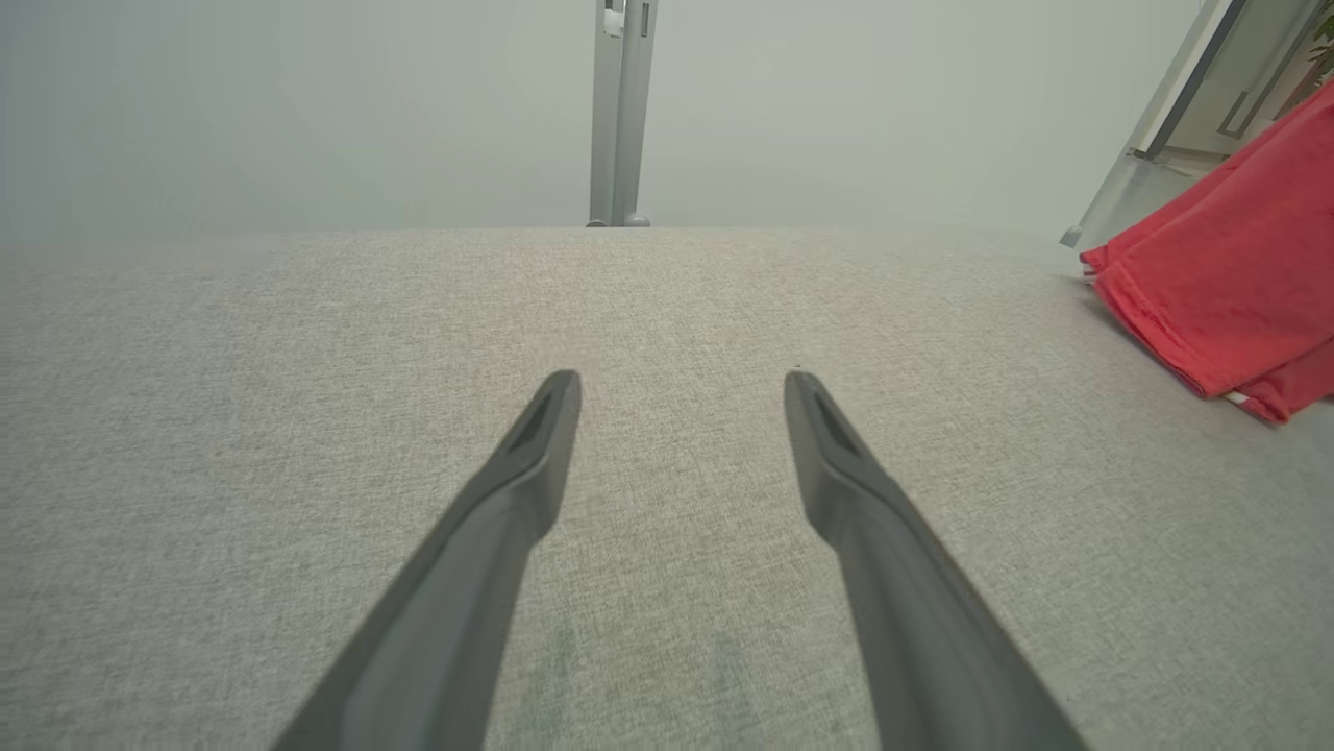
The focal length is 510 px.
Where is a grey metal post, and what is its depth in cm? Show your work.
Position in the image: (628, 108)
Edges: (592, 112), (646, 114)
Apparent size = sqrt((646 - 592)^2 + (114 - 112)^2) = 54 px
Real size: about 7.1 cm
Distance = focal length * real size / apparent size = 510 * 7.1 / 54 = 67.1 cm
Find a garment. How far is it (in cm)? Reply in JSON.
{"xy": [1231, 270], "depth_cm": 31.2}
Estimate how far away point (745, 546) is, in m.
0.176
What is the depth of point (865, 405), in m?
0.243
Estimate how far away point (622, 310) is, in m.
0.281
